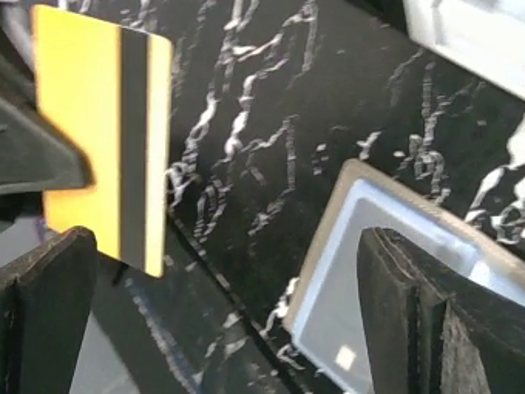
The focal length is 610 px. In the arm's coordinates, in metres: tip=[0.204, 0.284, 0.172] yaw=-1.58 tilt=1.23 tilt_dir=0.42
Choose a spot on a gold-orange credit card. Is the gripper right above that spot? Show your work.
Gold-orange credit card: at (101, 73)
Where the gripper would land: (517, 245)
Offset right in the image ≈ -0.051 m
Offset up in the image ≈ 0.053 m
Image right, in the arm's axes = (cos(yaw), sin(yaw)) = (cos(-1.58), sin(-1.58)) = (-0.009, -1.000)
Image up, in the arm's axes = (-sin(yaw), cos(yaw)) = (1.000, -0.009)
Move = offset right × image right + offset up × image up = -0.051 × (-0.009, -1.000) + 0.053 × (1.000, -0.009) = (0.053, 0.051) m
Goal = tip + move = (0.204, 0.284) + (0.053, 0.051) = (0.257, 0.335) m
Length of the move = √(0.053² + 0.051²) = 0.074 m
Lined up (within 0.02 m)? 0.074 ≥ 0.02, so no
